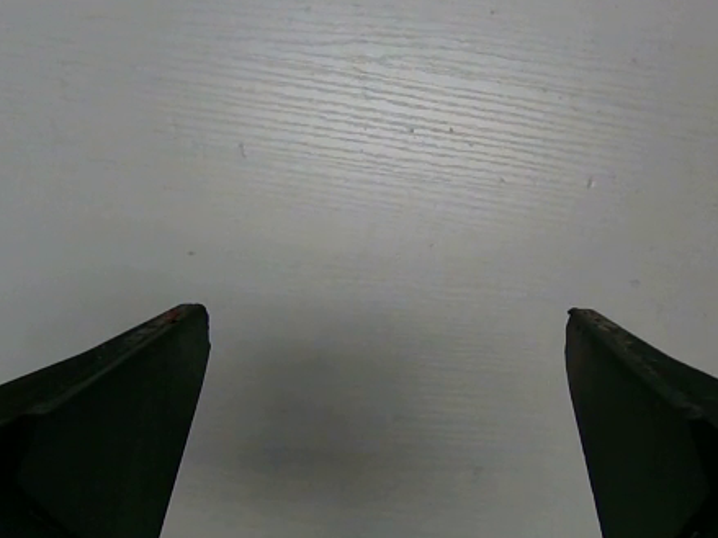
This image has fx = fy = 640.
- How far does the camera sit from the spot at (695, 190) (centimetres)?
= 30.5
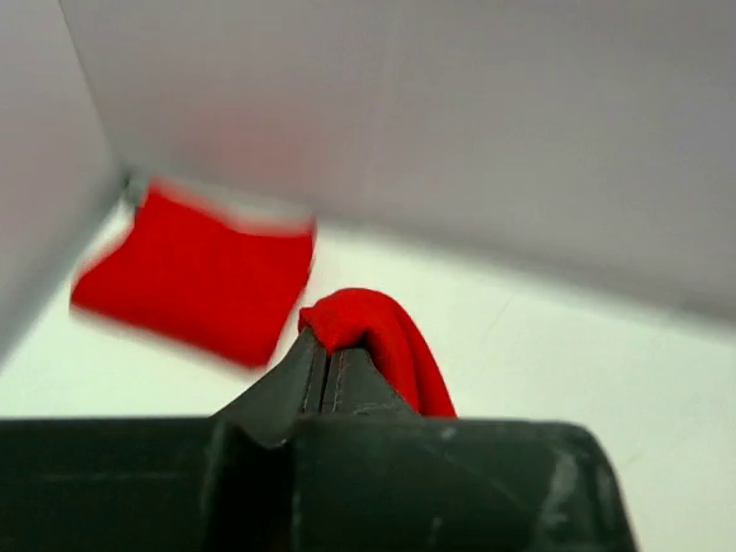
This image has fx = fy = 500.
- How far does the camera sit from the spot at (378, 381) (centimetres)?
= 9.7
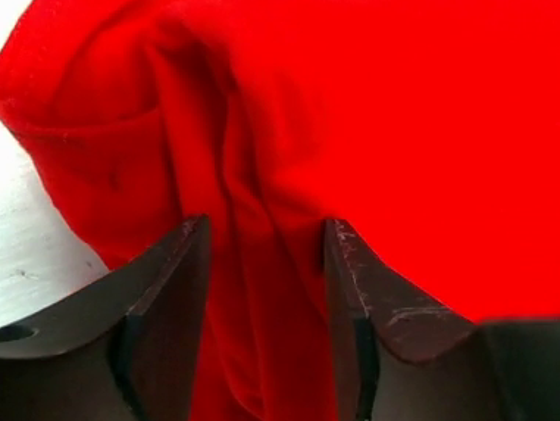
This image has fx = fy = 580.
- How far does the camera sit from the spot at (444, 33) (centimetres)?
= 16.6
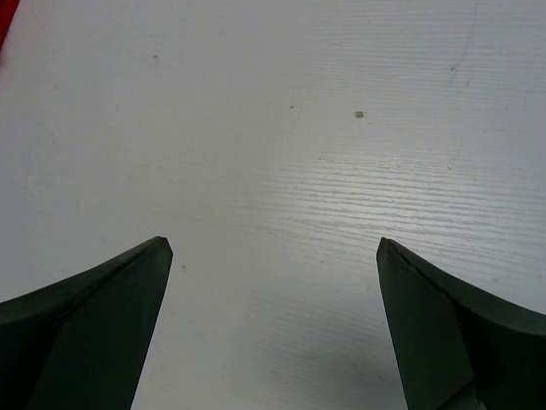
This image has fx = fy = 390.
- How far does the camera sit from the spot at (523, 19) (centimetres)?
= 25.6
